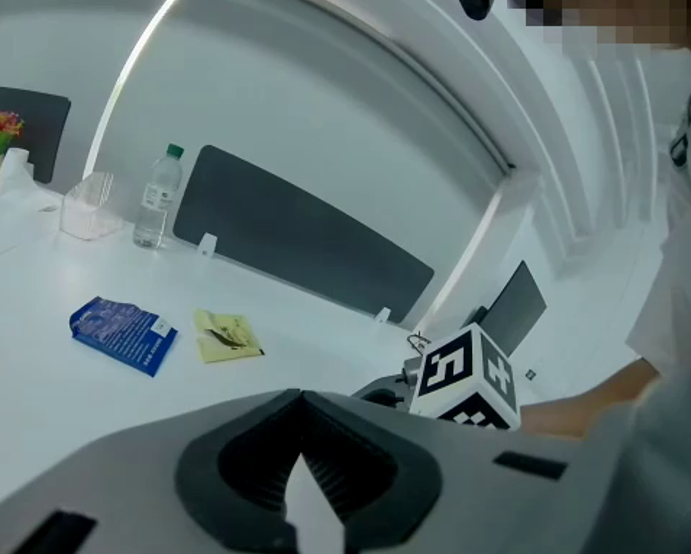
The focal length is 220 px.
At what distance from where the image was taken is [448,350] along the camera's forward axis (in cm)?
18.2

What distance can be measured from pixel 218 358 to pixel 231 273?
284mm

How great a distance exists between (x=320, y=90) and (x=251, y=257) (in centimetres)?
66.7

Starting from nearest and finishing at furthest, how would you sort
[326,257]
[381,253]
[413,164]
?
1. [326,257]
2. [381,253]
3. [413,164]

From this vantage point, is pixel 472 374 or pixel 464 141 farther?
pixel 464 141

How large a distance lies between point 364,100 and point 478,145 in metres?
0.660

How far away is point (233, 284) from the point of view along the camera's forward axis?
0.426 metres

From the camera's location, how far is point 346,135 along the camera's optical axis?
2.495 ft

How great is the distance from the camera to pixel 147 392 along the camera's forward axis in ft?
0.452

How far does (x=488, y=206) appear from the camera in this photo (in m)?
1.161

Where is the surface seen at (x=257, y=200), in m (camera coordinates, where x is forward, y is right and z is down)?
(0.477, -0.204, -0.185)

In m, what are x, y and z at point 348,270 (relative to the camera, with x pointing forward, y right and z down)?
(0.649, 0.009, -0.019)

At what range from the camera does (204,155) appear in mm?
390

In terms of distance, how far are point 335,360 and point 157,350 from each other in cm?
29.6

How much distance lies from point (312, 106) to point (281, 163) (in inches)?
9.44

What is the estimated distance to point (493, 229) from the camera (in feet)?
3.707

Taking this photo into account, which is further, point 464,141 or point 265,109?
point 464,141

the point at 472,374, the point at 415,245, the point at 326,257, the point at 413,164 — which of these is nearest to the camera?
the point at 472,374

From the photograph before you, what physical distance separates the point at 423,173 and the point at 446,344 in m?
0.941

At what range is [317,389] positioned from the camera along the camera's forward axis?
0.296 metres

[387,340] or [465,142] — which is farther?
[465,142]

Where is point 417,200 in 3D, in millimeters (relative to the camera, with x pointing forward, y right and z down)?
(973, 332, -341)

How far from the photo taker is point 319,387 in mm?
301
